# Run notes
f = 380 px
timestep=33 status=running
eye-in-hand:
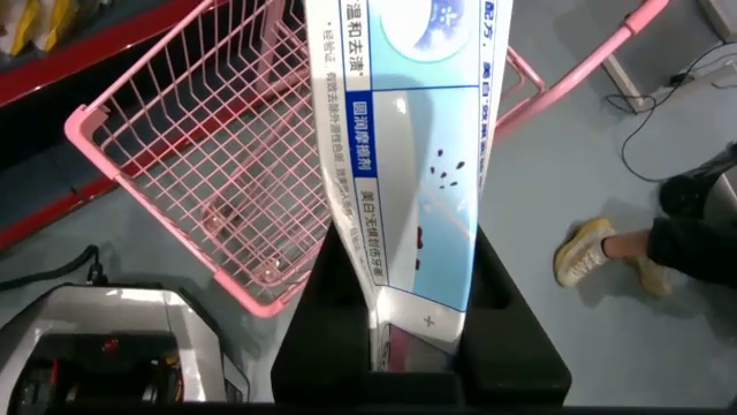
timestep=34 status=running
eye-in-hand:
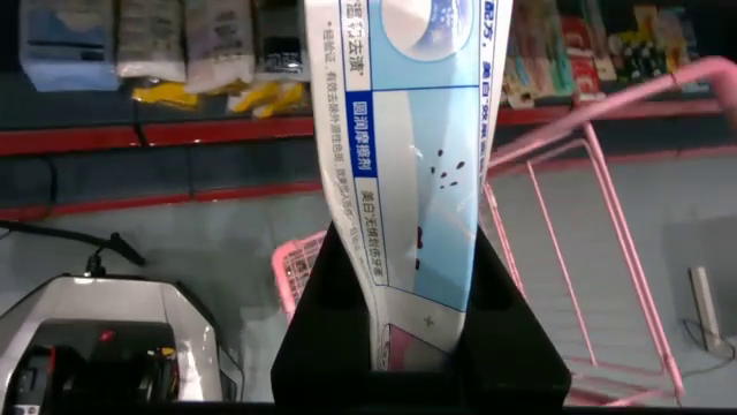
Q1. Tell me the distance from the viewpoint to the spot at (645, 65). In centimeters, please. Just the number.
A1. 91

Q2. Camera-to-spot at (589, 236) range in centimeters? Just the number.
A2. 141

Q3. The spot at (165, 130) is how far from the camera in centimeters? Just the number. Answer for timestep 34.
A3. 68

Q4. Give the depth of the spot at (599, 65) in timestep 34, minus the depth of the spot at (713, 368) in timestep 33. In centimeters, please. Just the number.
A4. -65

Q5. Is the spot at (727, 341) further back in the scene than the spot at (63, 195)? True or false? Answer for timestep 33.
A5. true

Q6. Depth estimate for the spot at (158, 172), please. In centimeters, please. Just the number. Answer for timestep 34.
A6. 103

